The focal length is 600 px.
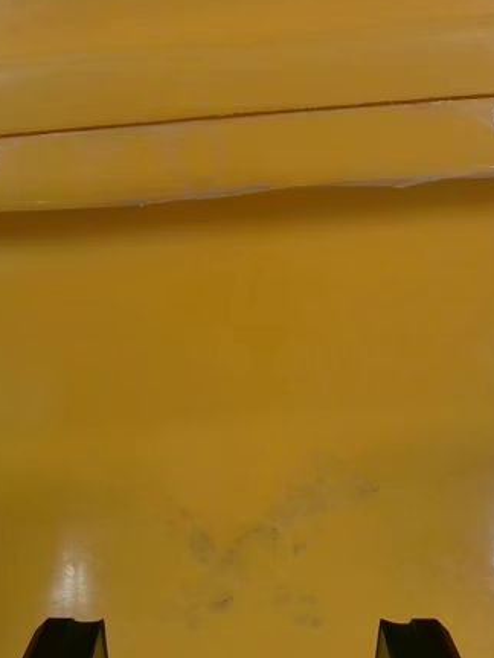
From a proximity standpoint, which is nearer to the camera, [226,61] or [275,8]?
[226,61]

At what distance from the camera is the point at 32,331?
0.205m

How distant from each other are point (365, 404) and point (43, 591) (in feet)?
0.479

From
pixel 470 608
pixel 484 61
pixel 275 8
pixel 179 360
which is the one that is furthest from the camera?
pixel 470 608

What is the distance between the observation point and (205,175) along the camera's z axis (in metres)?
0.129

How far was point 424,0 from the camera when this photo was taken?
177mm

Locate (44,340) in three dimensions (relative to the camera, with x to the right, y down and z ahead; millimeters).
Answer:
(-69, 4, 206)

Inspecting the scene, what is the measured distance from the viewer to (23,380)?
0.688ft

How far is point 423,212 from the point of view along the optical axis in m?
0.194

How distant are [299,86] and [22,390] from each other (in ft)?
0.472

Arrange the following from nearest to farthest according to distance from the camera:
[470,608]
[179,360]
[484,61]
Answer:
[484,61] → [179,360] → [470,608]

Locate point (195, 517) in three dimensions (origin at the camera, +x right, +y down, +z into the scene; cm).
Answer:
(-1.9, 7.1, 22.4)

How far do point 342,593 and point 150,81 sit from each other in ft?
0.648

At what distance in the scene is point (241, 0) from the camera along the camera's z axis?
0.177 meters

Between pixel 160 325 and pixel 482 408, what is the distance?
11.7 cm

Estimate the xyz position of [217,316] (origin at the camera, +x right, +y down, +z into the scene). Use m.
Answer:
(-0.010, -0.004, 0.203)

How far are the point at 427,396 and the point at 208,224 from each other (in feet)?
0.316

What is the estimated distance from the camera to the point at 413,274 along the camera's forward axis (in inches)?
7.86

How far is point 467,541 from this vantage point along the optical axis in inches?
8.92

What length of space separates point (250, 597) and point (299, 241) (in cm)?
14.0

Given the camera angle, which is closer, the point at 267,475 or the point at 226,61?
the point at 226,61

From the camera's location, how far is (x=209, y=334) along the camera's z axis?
0.672 feet
